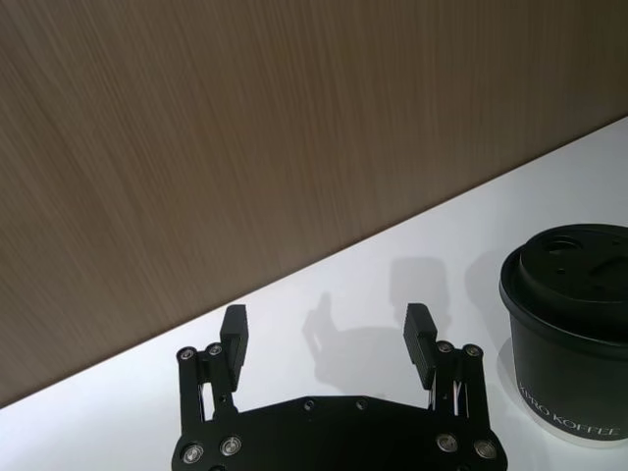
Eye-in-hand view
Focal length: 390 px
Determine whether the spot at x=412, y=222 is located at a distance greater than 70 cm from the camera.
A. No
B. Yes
A.

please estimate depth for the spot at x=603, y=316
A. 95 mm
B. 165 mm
B.

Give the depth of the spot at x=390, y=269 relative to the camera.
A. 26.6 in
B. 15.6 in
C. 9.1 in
B.

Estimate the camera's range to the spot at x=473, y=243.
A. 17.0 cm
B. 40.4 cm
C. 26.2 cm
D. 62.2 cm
B.

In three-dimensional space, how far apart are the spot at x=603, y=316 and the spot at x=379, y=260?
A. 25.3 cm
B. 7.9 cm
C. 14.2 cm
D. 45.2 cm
A.

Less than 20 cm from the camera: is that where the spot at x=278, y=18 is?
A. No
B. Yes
A.

